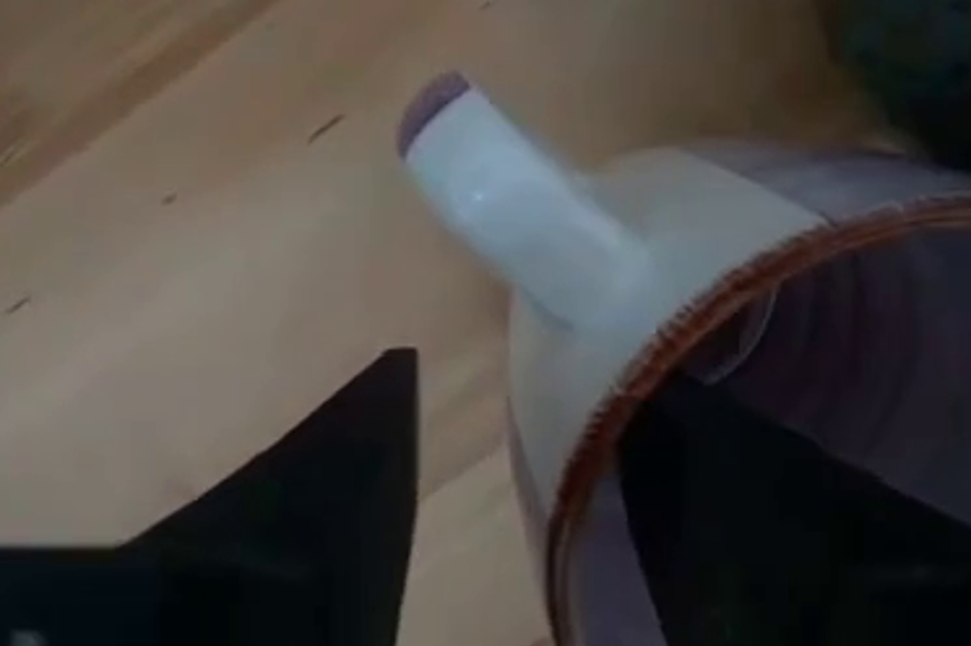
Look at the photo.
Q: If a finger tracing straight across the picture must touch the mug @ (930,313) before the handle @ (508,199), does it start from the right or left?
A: Right.
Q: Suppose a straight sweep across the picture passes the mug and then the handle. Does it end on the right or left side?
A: Left.
